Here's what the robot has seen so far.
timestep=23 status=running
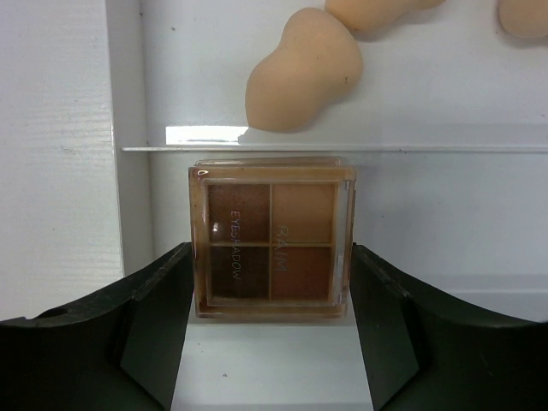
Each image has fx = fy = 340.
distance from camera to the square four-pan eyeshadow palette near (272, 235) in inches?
Around 5.5 inches.
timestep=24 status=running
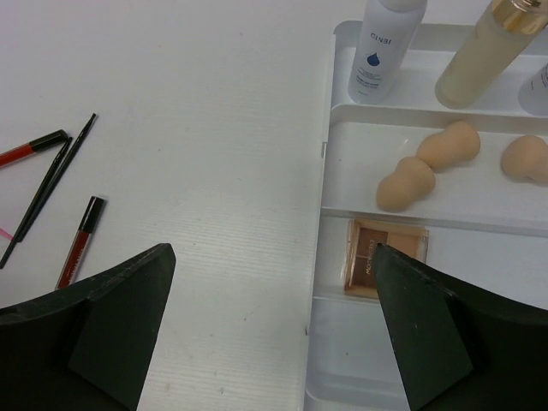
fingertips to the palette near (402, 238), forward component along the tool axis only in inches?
Around 3.7 inches.
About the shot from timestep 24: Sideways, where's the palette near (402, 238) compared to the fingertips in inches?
Right 4.6 inches.
